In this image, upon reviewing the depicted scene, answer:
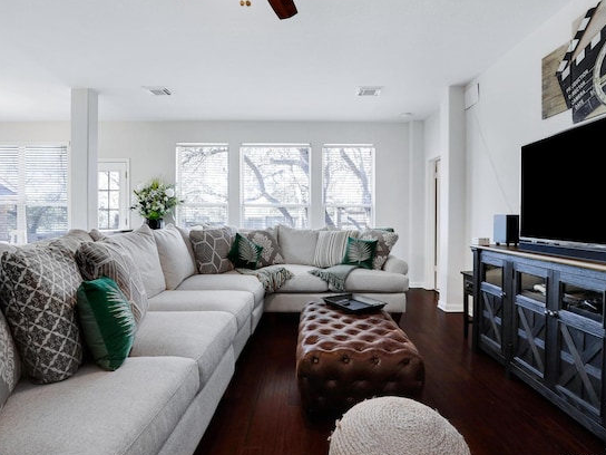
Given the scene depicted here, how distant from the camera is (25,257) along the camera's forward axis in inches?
45.8

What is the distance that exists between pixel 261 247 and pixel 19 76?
130 inches

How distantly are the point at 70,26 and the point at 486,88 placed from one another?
3.87 m

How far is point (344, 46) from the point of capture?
120 inches

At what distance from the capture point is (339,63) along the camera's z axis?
132 inches

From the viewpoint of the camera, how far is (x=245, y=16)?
8.57 feet

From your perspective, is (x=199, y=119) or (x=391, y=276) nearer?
(x=391, y=276)

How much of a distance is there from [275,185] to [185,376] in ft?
14.4

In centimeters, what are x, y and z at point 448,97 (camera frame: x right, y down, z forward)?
(171, -153, 400)

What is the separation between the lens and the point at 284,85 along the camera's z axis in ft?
12.9

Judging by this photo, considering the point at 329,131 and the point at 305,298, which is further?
the point at 329,131

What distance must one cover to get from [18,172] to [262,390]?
595cm

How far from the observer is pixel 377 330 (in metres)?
2.06

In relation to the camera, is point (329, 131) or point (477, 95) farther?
point (329, 131)

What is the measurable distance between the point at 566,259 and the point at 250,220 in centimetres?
437

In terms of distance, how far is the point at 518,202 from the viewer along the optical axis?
2966 millimetres

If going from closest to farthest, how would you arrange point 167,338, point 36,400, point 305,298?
point 36,400 < point 167,338 < point 305,298

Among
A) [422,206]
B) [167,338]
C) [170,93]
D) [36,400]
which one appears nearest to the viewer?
[36,400]

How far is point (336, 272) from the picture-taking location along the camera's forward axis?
3575mm

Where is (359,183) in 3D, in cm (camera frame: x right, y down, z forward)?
(92, -72, 553)

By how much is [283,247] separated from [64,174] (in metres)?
4.07

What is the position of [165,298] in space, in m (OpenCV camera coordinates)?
(-0.99, 0.51, 2.44)

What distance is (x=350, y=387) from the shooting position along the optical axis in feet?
5.69
